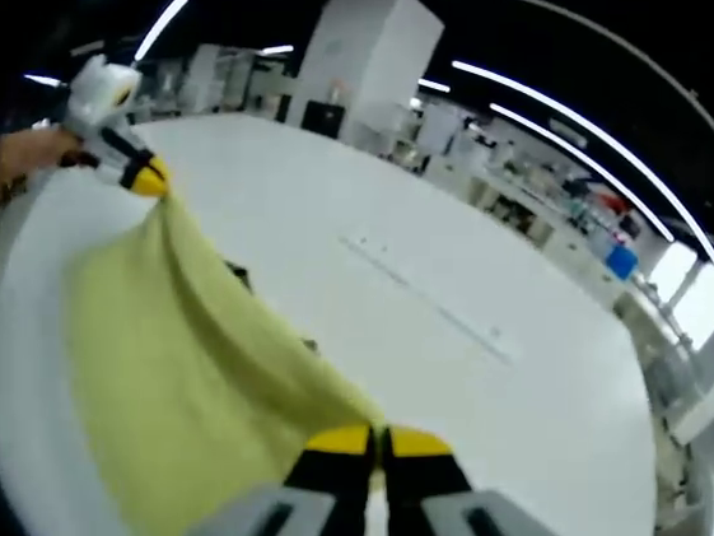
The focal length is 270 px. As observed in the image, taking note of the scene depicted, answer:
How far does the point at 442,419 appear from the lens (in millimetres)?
196

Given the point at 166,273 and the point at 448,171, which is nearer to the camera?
the point at 166,273

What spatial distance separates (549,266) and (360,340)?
0.72 meters

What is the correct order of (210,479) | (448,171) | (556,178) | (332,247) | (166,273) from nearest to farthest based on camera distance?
(210,479) < (166,273) < (332,247) < (448,171) < (556,178)

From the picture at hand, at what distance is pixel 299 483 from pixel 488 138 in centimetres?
713.6

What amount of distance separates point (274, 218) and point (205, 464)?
1.154 ft

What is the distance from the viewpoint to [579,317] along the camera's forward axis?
0.46 meters

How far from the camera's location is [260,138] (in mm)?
878

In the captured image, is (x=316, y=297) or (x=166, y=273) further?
(x=316, y=297)

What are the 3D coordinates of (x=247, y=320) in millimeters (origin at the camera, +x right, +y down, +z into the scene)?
(-68, 30, 152)

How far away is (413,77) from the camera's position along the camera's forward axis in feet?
8.64

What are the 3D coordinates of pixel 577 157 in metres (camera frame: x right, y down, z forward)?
(5.048, -2.859, 4.305)

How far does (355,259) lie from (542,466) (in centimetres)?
34.5

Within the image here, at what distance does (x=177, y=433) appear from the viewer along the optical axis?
116 millimetres

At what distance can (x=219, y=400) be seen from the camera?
140 mm

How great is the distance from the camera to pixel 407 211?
0.59m

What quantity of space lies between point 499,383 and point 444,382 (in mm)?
76

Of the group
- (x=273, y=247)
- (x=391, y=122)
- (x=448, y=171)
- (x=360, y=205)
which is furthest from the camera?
(x=391, y=122)

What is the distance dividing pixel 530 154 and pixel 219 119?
6474 millimetres

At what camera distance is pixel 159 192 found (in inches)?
9.14

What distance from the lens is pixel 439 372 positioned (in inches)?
9.49

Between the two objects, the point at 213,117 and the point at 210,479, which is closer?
the point at 210,479

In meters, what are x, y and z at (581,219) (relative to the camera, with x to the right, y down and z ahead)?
(4.631, -1.209, 4.096)
